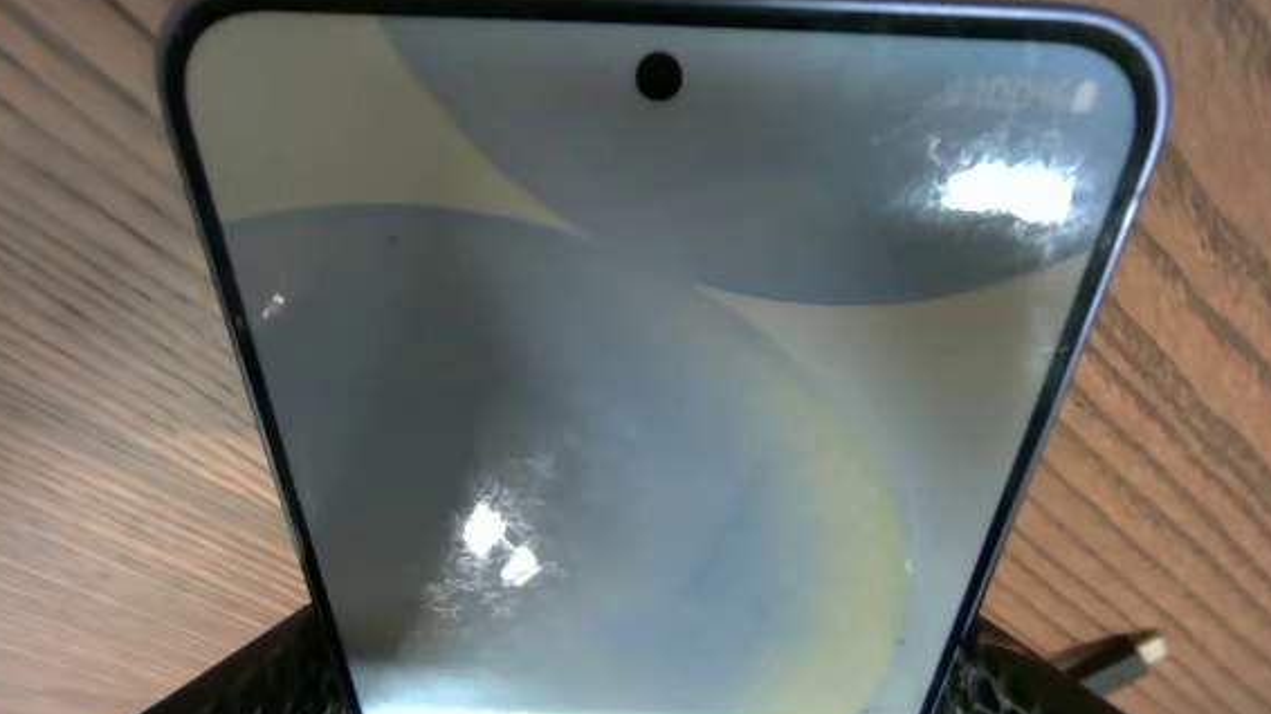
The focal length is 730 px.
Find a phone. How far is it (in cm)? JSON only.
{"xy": [665, 250], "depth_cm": 6.1}
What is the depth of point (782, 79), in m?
0.054
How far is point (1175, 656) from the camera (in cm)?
20.5
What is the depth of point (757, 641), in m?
0.084
